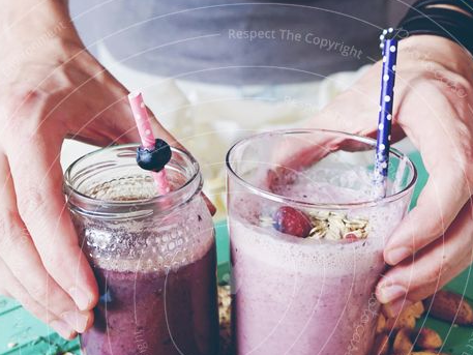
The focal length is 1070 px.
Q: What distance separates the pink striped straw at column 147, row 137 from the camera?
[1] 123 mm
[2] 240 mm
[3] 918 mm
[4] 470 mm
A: 4
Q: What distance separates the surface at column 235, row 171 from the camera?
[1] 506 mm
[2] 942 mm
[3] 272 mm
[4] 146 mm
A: 1
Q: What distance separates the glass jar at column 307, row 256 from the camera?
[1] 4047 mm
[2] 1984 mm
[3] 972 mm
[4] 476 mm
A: 4
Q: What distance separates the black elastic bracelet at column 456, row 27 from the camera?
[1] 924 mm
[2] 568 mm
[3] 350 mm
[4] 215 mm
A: 2
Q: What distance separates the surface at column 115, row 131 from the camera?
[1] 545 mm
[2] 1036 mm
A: 1
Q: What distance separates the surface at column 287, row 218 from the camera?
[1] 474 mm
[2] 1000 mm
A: 1
